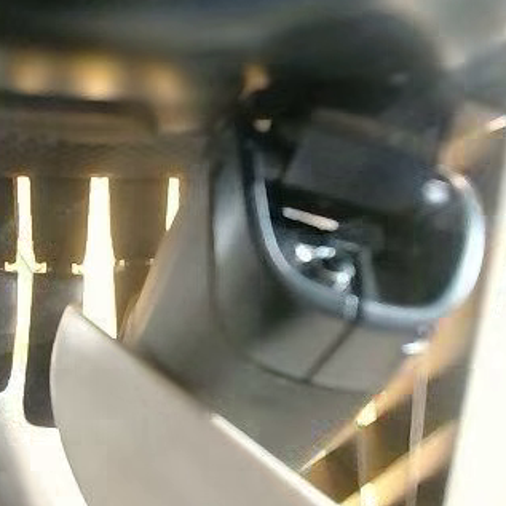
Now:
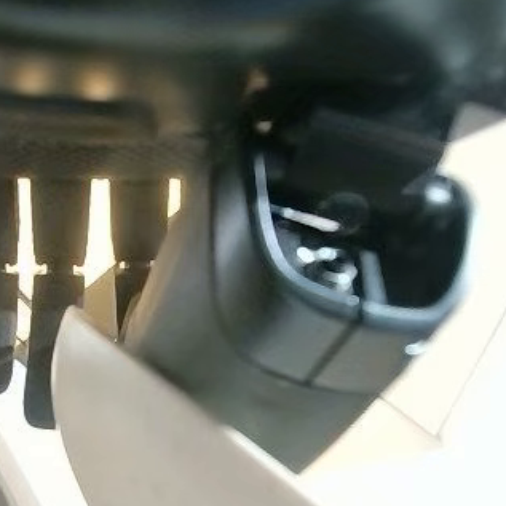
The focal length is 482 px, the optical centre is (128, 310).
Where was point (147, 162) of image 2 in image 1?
on the gripper
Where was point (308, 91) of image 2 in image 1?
on the gripper
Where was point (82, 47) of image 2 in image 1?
on the gripper
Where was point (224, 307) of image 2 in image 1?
on the gripper
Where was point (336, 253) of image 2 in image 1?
on the gripper
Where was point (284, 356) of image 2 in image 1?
on the gripper
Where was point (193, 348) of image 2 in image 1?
on the gripper
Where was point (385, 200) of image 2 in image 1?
on the gripper
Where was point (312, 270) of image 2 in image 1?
on the gripper
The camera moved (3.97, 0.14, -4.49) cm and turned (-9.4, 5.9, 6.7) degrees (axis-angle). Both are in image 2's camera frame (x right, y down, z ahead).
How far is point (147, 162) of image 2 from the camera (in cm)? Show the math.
In image 1: it moves with the camera, so can't triangulate
Estimated depth ≈ 7.4 cm
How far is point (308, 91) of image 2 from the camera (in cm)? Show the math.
In image 1: it moves with the camera, so can't triangulate
Estimated depth ≈ 5.4 cm
